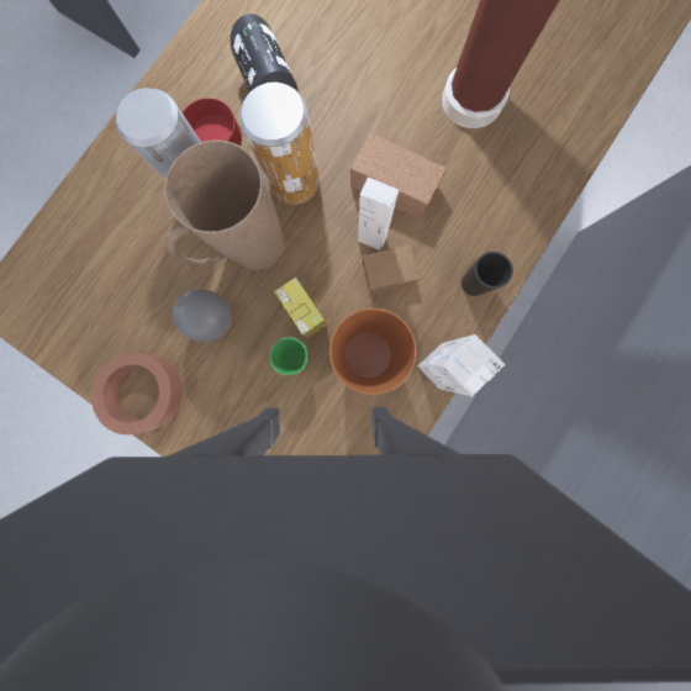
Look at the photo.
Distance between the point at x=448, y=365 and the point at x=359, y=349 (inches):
5.1
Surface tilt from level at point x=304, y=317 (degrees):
0
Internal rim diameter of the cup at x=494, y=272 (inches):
1.6
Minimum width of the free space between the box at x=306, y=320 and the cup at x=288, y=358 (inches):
0.3
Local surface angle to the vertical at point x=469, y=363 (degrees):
90
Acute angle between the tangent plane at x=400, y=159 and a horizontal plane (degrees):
0
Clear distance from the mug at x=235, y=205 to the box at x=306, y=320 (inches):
1.8
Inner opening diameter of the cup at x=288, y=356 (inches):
1.7
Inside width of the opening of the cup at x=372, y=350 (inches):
3.5
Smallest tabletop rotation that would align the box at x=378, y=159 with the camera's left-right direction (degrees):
28
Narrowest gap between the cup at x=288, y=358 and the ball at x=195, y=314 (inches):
2.7
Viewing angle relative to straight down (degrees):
5
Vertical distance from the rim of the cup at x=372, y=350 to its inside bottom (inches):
3.3
